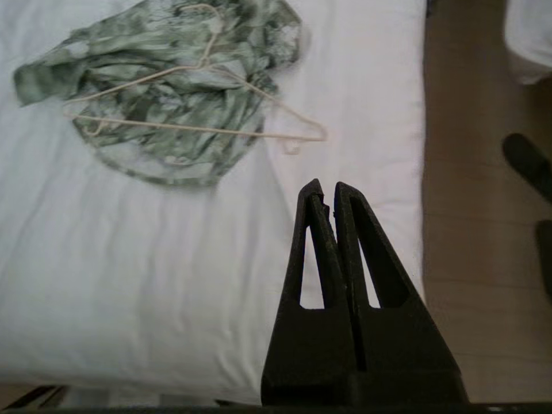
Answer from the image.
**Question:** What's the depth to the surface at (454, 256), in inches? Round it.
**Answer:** 43 in, roughly.

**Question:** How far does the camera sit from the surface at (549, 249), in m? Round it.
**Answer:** 1.04 m, roughly.

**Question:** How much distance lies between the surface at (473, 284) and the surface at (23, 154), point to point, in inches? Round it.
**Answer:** Close to 44 in.

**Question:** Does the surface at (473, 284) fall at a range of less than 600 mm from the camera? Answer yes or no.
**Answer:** No.

